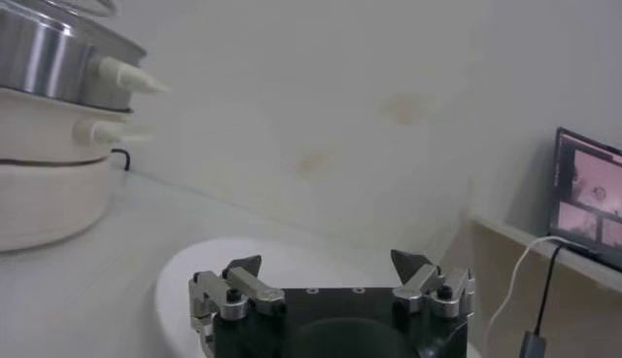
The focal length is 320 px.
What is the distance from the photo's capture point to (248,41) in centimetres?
65.9

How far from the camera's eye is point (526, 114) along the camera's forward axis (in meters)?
0.729

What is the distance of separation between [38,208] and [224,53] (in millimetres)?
469

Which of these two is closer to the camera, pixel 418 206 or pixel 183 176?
pixel 183 176

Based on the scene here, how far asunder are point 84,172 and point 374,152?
0.535 metres

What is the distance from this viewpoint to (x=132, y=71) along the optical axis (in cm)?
31.3

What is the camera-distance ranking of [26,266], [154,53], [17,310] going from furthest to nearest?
[154,53] → [26,266] → [17,310]

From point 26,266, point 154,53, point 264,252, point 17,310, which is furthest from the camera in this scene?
point 154,53

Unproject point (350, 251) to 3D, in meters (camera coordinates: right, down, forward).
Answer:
(0.077, 0.139, 0.670)

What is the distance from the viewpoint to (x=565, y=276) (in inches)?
18.67

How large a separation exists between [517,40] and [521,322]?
1.906ft

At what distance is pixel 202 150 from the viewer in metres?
0.669

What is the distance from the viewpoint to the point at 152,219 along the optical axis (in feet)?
1.573

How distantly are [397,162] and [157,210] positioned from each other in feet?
1.619

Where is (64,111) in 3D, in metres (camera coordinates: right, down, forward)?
(-0.220, -0.065, 0.281)

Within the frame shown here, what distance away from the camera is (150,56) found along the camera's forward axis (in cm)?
63.7

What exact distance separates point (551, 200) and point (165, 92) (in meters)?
0.836

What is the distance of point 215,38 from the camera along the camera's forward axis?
65.5cm

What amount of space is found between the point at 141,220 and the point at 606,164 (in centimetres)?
95.2

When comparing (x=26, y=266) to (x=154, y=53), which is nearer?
(x=26, y=266)

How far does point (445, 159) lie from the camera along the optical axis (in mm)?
728

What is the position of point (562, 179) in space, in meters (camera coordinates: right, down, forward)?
(0.540, -0.012, 0.687)

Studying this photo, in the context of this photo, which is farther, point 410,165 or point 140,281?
point 410,165
